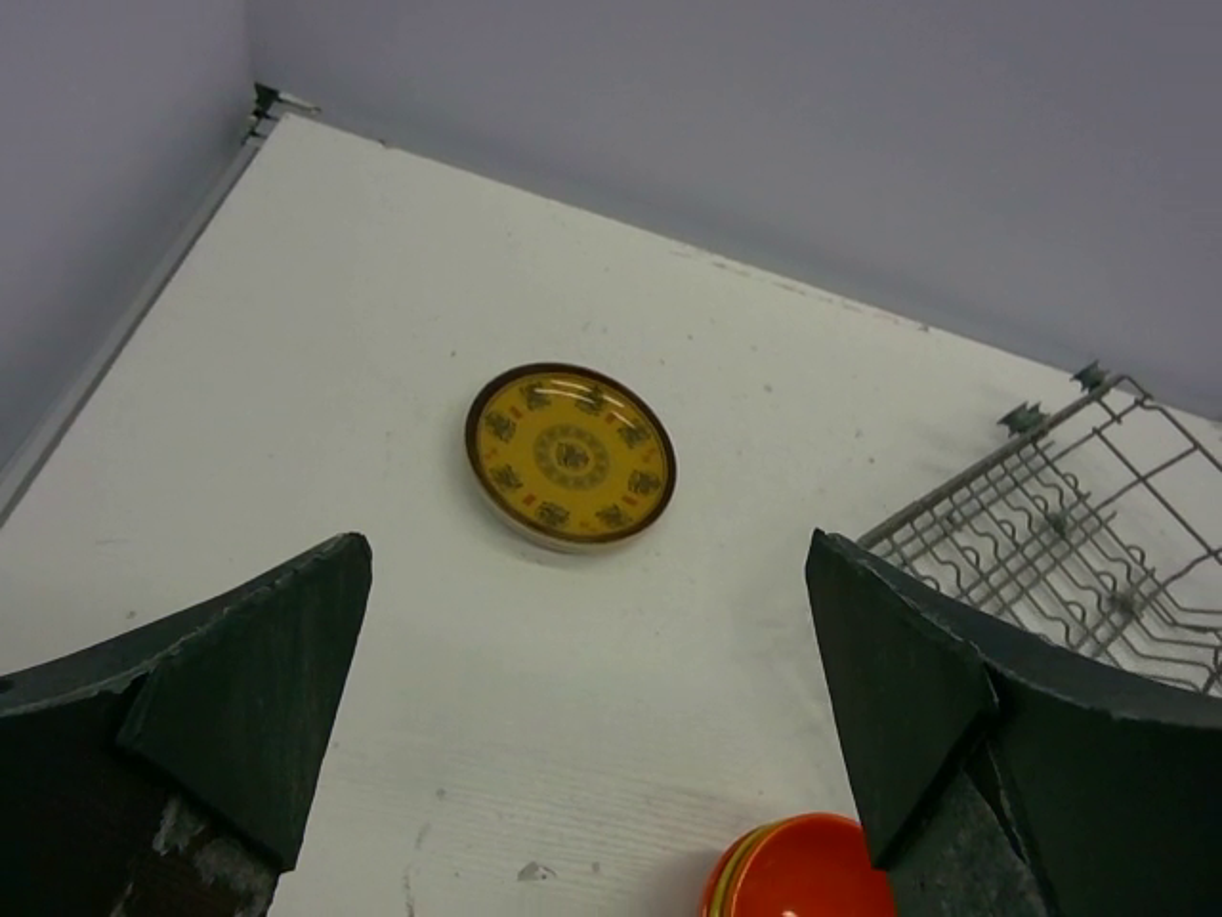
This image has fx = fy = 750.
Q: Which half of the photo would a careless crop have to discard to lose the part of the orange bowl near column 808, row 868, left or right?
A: right
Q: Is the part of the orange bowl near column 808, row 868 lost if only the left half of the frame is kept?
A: yes
